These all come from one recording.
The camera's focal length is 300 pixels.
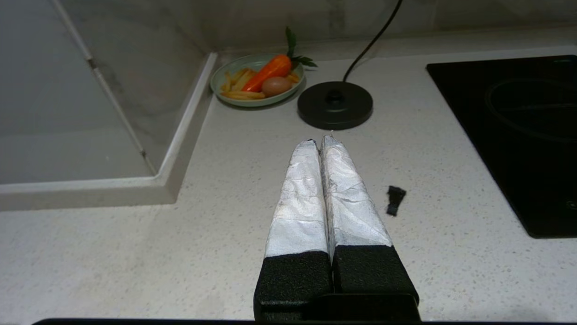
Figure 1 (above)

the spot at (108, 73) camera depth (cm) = 32.7
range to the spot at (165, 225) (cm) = 41.1
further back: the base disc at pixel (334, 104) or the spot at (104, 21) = base disc at pixel (334, 104)
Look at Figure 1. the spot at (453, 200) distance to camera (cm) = 40.5
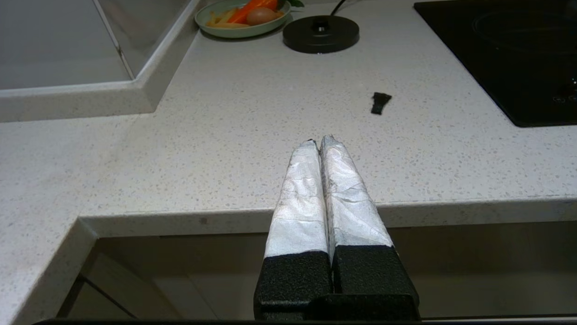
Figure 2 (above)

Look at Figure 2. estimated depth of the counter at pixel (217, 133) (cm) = 38.0
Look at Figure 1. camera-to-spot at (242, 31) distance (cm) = 68.3
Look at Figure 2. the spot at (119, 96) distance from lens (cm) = 40.4
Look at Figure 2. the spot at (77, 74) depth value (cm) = 39.6
